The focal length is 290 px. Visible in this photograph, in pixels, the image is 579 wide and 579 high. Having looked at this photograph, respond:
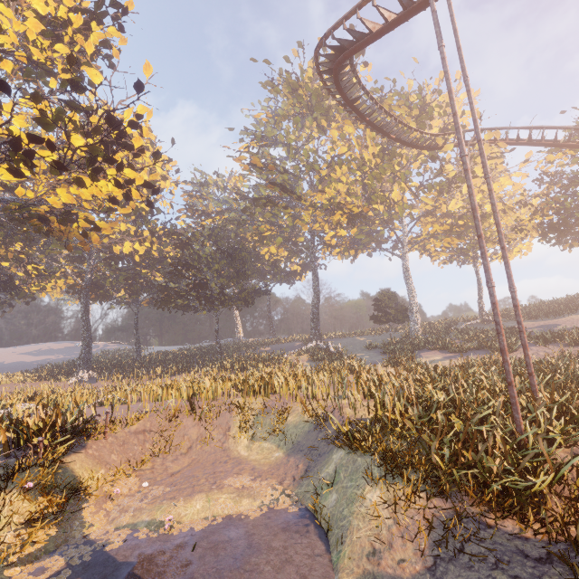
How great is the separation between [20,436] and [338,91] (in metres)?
24.3

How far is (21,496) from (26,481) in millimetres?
455

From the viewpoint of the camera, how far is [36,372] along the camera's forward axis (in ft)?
135

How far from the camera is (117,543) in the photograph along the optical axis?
673cm

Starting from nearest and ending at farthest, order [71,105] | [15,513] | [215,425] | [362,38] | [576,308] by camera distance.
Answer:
[15,513] → [215,425] → [362,38] → [71,105] → [576,308]

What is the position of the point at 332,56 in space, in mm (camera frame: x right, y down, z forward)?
(2412, -13076, 16250)

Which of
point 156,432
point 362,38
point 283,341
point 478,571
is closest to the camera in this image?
point 478,571

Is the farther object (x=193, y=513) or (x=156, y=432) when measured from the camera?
(x=156, y=432)

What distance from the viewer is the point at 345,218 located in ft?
113

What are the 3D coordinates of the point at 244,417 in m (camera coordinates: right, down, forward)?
(-1.96, 5.60, 12.66)

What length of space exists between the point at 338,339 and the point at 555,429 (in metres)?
39.0

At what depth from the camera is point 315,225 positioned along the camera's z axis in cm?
3753

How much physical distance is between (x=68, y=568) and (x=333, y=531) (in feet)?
18.4

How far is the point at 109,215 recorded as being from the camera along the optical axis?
2133cm

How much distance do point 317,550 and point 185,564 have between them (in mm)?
2724

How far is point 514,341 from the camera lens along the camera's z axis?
22.4 metres

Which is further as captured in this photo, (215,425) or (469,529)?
(215,425)

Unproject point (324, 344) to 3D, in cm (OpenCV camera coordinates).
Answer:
(454, 713, 3772)

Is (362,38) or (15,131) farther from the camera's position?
(15,131)

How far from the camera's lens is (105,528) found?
736 centimetres

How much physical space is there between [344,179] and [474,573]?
35.2 meters

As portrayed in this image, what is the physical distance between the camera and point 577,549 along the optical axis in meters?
4.70

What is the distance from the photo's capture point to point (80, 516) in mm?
7582
